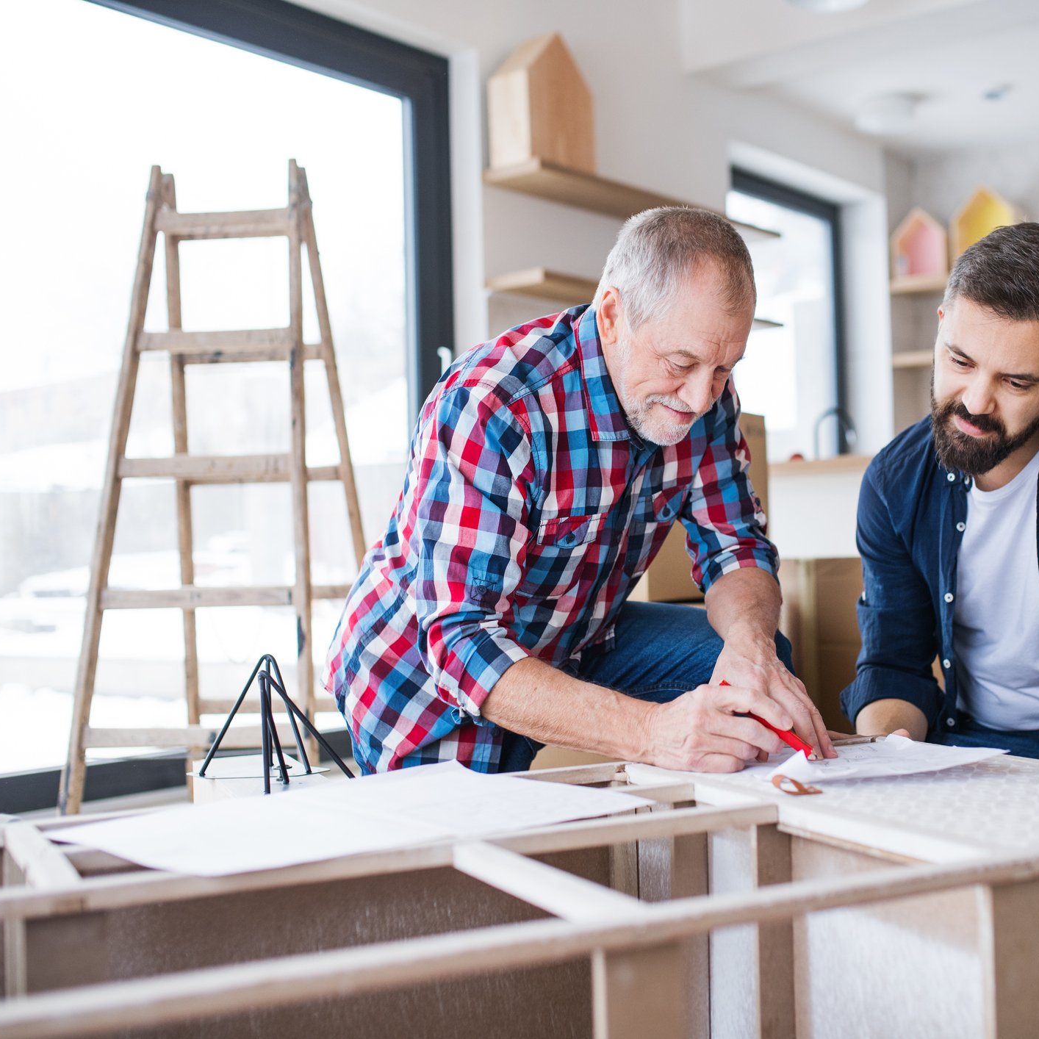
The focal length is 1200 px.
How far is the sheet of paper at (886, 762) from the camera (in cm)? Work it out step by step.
Opposite edges: (735, 775), (1002, 750)
Real span ≈ 23.6 cm
Span in the image = √((1002 - 735)² + (775 - 750)²) = 268 px
Depth = focal length · real span / span in the image = 1200 · 23.6 / 268 = 105.7 cm
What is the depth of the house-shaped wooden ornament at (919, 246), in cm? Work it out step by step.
Opposite edges: (918, 208), (918, 292)
Real span ≈ 39.0 cm
Span in the image = 292 - 208 = 84 px
Depth = focal length · real span / span in the image = 1200 · 39.0 / 84 = 557.1 cm
